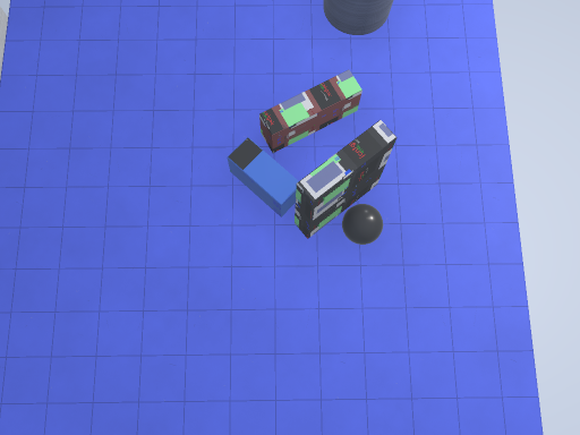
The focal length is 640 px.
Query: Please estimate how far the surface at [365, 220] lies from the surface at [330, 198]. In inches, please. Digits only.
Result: 3
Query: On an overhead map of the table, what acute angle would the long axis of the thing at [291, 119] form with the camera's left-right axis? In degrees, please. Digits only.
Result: 29
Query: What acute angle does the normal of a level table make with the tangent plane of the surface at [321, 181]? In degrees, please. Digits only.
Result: 90
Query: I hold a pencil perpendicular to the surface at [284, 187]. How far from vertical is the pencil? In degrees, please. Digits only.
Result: 0
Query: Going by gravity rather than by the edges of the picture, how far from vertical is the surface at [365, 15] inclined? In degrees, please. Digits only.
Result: 2
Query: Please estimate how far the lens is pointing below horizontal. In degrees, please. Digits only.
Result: 74
